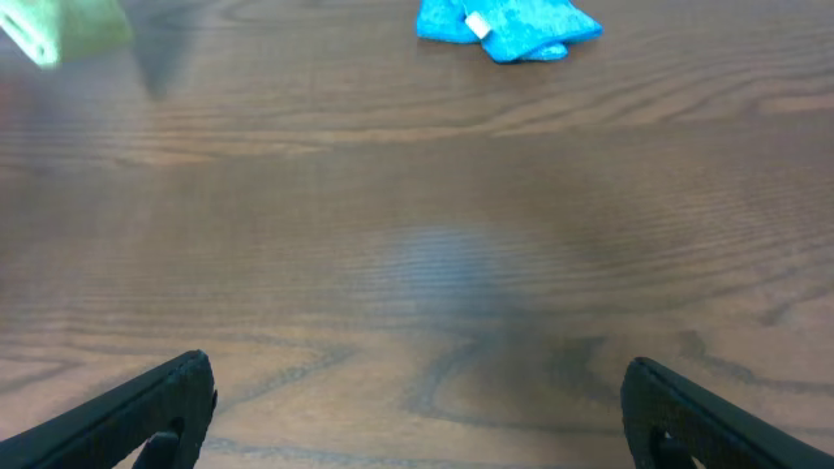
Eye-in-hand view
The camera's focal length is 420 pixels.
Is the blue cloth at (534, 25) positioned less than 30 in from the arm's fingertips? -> Yes
